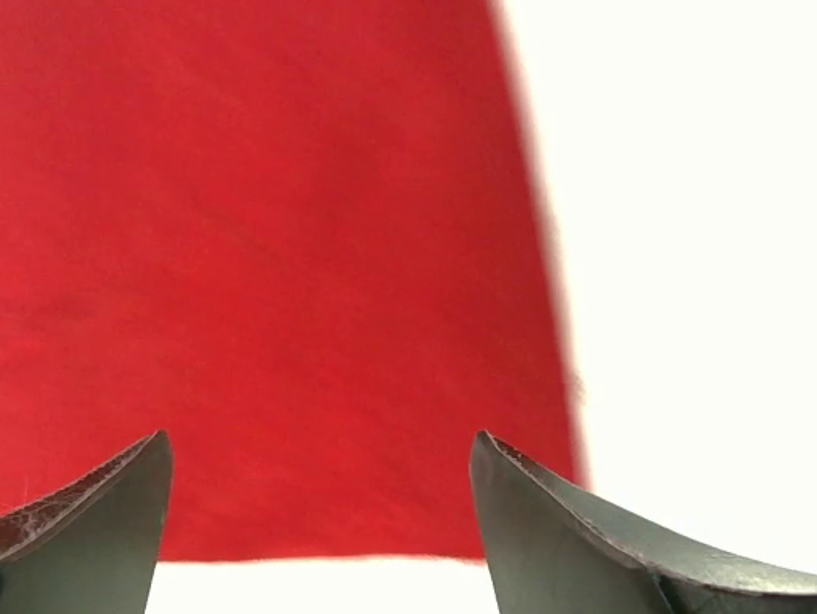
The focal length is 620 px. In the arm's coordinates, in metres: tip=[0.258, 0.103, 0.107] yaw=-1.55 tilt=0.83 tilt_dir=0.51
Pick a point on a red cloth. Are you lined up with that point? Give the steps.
Red cloth: pixel (224, 215)
Where the gripper would land, going straight down: (436, 383)
Gap right in the picture: about -0.092 m
Gap up in the picture: about 0.065 m
Picture right, in the arm's axes = (cos(yaw), sin(yaw)) = (cos(-1.55), sin(-1.55)) = (0.021, -1.000)
Picture up, in the arm's axes = (-sin(yaw), cos(yaw)) = (1.000, 0.021)
Move = gap right * picture right + gap up * picture up = -0.092 * (0.021, -1.000) + 0.065 * (1.000, 0.021) = (0.063, 0.093) m
Goal = tip + move = (0.258, 0.103) + (0.063, 0.093) = (0.321, 0.196) m
Distance to move = sqrt(0.063^2 + 0.093^2) = 0.112 m
Lined up (within 0.02 m)? 0.112 >= 0.02, so no
